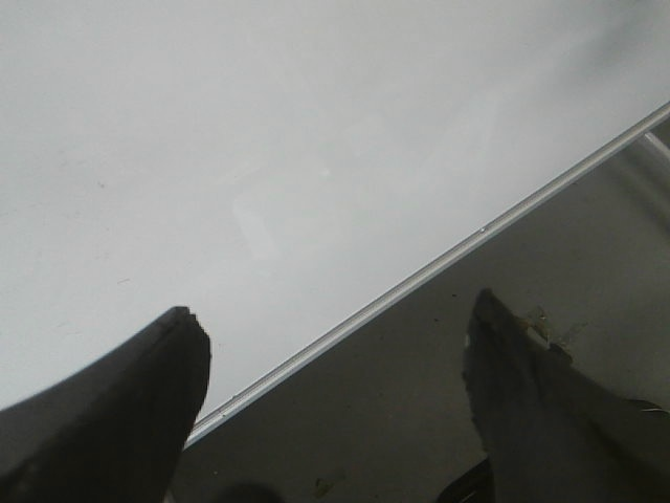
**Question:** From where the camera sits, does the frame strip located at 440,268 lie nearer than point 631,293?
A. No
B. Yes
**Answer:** B

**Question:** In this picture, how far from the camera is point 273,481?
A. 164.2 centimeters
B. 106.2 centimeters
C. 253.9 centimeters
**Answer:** B

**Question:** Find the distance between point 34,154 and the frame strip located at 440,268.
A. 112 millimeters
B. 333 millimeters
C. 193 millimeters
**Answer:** B

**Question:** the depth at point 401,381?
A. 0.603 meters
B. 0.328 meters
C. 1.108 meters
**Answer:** C

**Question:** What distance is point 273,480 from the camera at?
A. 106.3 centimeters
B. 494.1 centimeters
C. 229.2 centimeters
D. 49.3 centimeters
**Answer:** A

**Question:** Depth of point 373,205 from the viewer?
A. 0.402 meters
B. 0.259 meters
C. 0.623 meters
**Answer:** A

